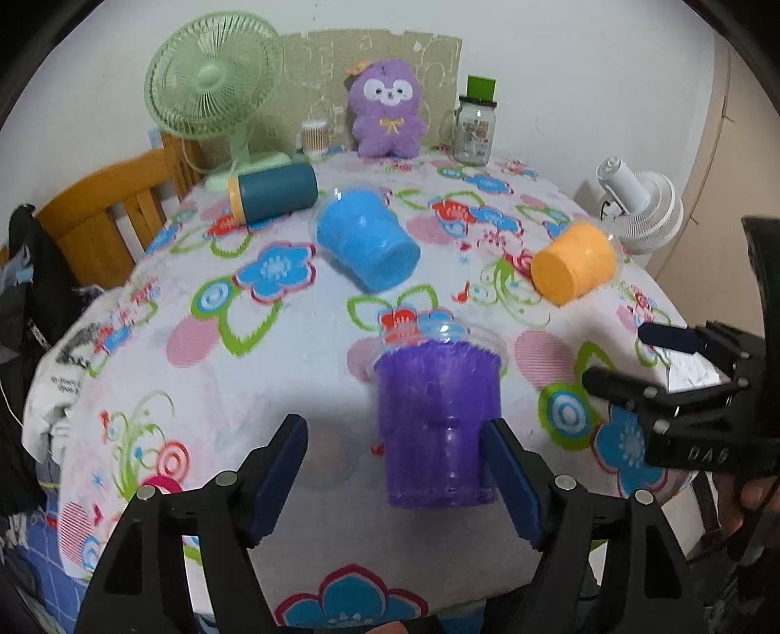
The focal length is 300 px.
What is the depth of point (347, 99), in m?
0.464
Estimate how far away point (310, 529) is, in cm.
13.5
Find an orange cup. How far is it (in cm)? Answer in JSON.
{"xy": [578, 263], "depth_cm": 21.6}
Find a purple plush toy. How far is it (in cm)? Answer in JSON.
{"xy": [385, 93], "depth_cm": 40.9}
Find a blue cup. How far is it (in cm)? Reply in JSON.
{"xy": [356, 227], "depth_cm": 22.2}
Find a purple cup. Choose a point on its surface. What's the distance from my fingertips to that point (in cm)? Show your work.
Where the fingertips would meet: at (392, 418), depth: about 13.1 cm
Purple cup: at (437, 377), depth: about 12.6 cm
Forward = object depth - fingertip depth = 12.6 - 13.1 = -0.5 cm
Right of the fingertips: about 1.9 cm
Down from the fingertips: about -1.9 cm
Distance = sqrt(forward^2 + right^2 + down^2) = sqrt((-0.5)^2 + 1.9^2 + (-1.9)^2) = 2.7 cm
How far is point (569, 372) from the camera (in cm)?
20.6
